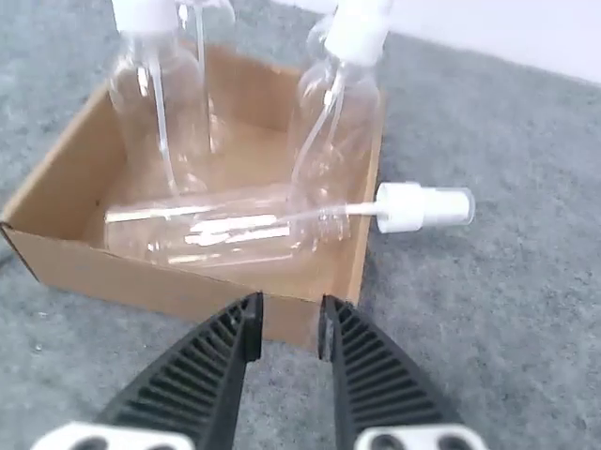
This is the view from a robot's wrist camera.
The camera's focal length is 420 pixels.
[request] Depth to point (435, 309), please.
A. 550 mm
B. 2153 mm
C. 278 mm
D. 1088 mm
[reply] C. 278 mm
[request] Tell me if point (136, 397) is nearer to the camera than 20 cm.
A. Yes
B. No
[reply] A. Yes
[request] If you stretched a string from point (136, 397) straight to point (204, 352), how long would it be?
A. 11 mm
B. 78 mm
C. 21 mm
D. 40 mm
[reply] C. 21 mm
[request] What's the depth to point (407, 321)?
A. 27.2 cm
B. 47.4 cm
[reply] A. 27.2 cm
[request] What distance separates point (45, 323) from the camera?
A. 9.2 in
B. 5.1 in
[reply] A. 9.2 in
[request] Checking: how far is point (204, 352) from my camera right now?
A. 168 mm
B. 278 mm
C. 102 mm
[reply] C. 102 mm
